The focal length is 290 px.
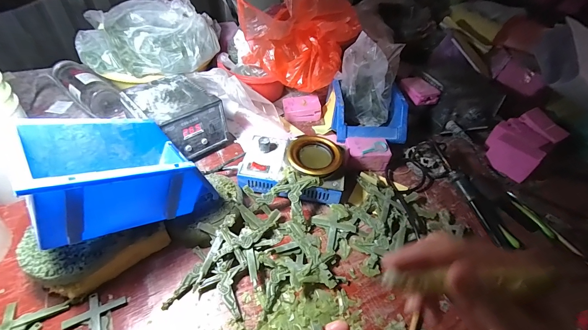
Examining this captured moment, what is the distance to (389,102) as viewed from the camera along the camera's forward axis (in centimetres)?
52.1

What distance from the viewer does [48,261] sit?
0.936ft

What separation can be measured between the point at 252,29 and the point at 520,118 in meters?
0.501

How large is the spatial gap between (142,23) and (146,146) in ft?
0.748

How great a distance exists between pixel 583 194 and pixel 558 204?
58 millimetres

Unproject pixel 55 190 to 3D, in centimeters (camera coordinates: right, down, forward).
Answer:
(-18.8, 2.0, 22.6)

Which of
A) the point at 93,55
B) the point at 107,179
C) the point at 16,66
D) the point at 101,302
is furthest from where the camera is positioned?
the point at 16,66

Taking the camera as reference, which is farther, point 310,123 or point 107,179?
point 310,123

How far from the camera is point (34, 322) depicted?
29.3 cm

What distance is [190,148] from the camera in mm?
448

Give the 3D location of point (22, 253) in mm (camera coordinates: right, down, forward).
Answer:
(-276, 90, 291)

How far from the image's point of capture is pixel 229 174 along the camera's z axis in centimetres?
45.5

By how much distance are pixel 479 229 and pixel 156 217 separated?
42.8cm

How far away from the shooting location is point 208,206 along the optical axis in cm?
37.1

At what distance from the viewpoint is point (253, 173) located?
0.406 m

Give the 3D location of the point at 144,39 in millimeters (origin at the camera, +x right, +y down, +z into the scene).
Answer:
(-242, -203, 461)

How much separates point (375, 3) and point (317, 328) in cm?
76.6

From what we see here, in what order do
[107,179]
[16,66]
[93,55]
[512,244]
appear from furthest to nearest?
[16,66]
[93,55]
[512,244]
[107,179]

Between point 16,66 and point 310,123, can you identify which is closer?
point 310,123

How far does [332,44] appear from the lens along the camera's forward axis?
53.4 centimetres

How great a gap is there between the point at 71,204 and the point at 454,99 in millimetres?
562

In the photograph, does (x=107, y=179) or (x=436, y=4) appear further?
(x=436, y=4)

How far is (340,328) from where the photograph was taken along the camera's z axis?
226mm
